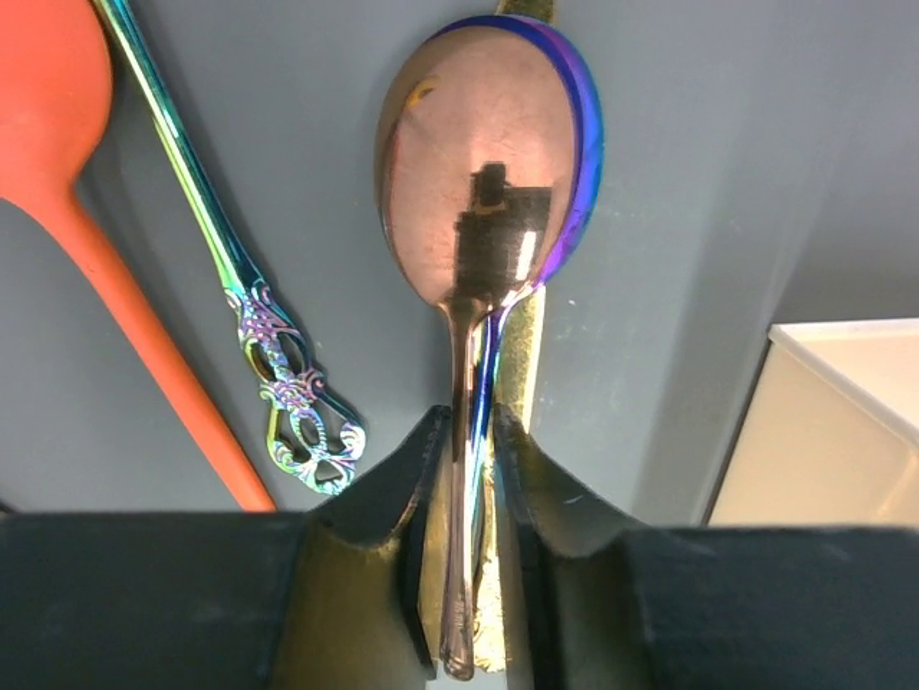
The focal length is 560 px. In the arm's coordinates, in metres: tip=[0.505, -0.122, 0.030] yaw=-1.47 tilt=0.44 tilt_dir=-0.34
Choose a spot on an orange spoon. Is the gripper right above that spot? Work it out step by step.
Orange spoon: pixel (55, 68)
Where the gripper would land: (470, 418)
Error right in the picture: about -0.071 m
Error up in the picture: about 0.085 m
Picture right, in the arm's axes = (cos(yaw), sin(yaw)) = (cos(-1.47), sin(-1.47)) = (0.101, -0.995)
Picture up, in the arm's axes = (-sin(yaw), cos(yaw)) = (0.995, 0.101)
Move = error right * picture right + error up * picture up = -0.071 * (0.101, -0.995) + 0.085 * (0.995, 0.101) = (0.077, 0.079) m
Goal = tip + move = (0.505, -0.122) + (0.077, 0.079) = (0.582, -0.043) m
Length of the move = sqrt(0.077^2 + 0.079^2) = 0.110 m
Lined up (within 0.02 m)? 0.110 >= 0.02, so no
